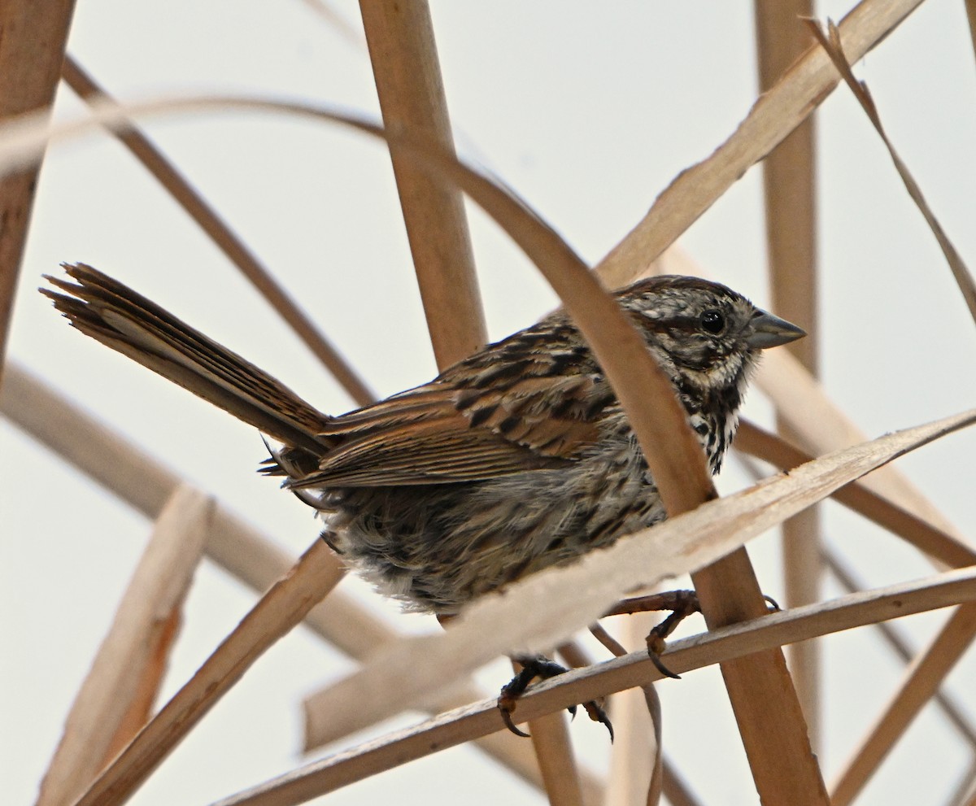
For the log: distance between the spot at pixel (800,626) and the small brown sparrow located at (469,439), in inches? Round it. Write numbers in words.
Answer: four inches
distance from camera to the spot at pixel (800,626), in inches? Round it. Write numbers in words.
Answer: nine inches
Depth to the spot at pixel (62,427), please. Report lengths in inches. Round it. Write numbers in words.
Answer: fourteen inches
